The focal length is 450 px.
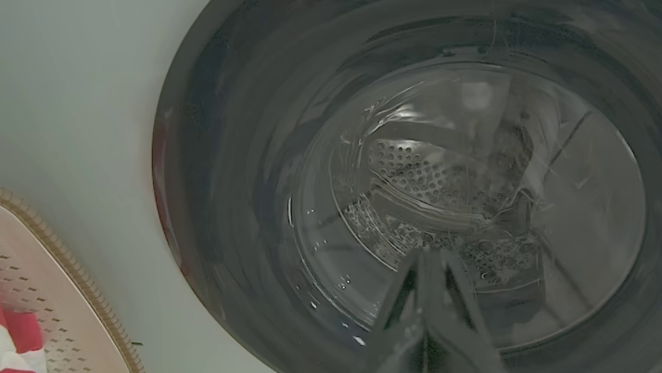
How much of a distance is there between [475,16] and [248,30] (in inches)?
5.67

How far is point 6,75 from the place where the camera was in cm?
40.5

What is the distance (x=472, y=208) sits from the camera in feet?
1.286

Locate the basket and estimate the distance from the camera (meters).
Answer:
[58,340], 0.458 meters

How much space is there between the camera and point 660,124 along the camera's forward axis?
0.879 feet

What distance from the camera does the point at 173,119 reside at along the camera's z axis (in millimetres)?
360

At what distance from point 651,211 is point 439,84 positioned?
187 mm

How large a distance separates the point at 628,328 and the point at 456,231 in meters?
0.179

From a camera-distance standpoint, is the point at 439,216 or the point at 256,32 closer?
the point at 256,32

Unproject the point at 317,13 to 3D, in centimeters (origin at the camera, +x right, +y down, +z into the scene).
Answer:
(-0.6, -10.8, 30.5)

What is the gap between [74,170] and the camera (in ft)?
1.420

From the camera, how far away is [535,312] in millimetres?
408

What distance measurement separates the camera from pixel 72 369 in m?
0.468

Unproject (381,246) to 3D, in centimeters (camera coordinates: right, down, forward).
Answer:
(5.0, 5.8, 44.0)

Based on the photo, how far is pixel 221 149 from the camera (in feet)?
1.205

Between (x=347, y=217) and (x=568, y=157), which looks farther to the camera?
(x=347, y=217)

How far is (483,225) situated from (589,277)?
0.351 ft

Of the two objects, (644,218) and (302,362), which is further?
(302,362)
